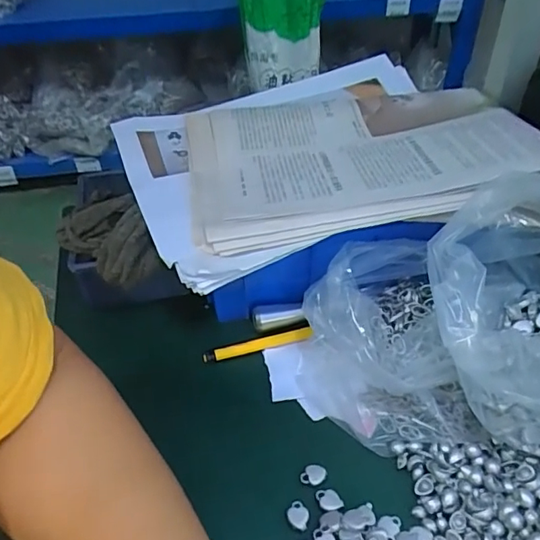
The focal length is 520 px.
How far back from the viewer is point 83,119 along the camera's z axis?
2.121 metres

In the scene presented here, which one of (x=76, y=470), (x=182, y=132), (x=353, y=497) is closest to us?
(x=76, y=470)

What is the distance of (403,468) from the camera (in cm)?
33.4

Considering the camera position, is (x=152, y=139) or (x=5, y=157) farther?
(x=5, y=157)

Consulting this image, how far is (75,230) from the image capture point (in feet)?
1.384

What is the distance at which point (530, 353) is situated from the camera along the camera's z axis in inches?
13.25

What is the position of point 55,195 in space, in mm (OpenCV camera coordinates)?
(-840, -290, 2070)

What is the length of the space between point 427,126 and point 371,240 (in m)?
0.136

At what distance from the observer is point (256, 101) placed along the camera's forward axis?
0.513 m

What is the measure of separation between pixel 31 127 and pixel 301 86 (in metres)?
1.965

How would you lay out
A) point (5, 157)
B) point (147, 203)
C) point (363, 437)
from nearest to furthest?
1. point (363, 437)
2. point (147, 203)
3. point (5, 157)

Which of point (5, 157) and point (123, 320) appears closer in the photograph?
point (123, 320)

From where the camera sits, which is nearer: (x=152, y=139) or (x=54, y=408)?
(x=54, y=408)

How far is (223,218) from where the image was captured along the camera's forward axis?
36.7cm

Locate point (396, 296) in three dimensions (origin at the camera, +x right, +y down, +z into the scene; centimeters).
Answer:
(10.0, 2.1, 40.8)

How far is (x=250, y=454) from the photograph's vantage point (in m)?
0.348

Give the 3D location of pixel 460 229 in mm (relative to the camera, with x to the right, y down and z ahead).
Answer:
(129, -27, 349)

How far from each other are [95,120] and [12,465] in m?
2.110

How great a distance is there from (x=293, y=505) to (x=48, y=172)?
2.110 m

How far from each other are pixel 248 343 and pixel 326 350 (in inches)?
2.45

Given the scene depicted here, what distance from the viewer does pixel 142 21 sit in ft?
5.553

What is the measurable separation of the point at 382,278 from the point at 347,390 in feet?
0.304

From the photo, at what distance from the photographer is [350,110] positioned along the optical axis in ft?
1.578
